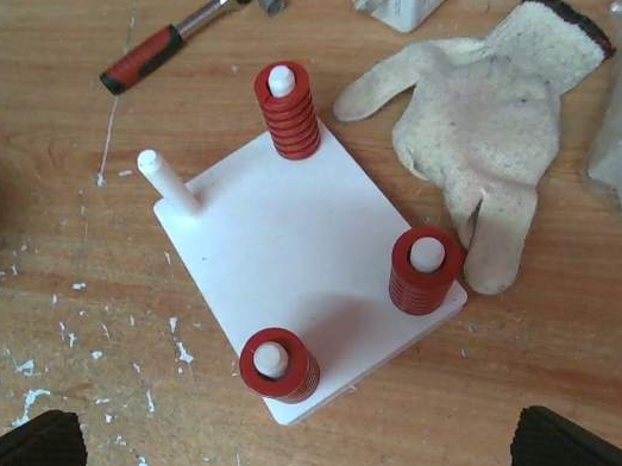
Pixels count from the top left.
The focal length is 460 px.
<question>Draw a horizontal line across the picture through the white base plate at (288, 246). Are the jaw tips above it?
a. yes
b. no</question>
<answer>b</answer>
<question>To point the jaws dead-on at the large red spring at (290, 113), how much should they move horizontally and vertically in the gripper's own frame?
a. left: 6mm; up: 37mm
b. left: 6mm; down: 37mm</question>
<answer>a</answer>
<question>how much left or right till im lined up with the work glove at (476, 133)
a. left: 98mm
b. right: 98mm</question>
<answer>b</answer>
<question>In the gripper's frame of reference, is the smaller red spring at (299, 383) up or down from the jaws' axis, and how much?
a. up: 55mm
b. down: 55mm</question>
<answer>b</answer>
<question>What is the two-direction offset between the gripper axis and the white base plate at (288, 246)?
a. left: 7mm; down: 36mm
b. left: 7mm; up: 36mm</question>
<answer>a</answer>
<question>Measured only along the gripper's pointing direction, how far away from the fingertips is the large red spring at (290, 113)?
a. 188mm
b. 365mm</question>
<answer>a</answer>
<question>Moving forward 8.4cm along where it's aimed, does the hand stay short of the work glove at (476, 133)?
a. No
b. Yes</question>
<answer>b</answer>
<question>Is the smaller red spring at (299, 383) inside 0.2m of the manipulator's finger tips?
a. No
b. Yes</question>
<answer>b</answer>
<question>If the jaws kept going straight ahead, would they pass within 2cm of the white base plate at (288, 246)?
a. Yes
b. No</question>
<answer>b</answer>
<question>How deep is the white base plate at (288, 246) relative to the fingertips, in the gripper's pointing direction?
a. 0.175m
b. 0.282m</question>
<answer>a</answer>
